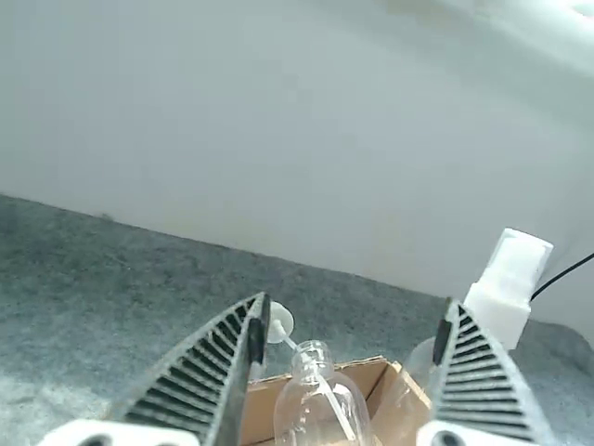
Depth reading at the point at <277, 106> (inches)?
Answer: 13.0 inches
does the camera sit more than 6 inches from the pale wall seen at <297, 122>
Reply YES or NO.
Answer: YES
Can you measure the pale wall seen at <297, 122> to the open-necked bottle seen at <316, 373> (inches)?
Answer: 8.3 inches
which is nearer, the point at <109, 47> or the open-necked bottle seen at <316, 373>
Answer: the open-necked bottle seen at <316, 373>
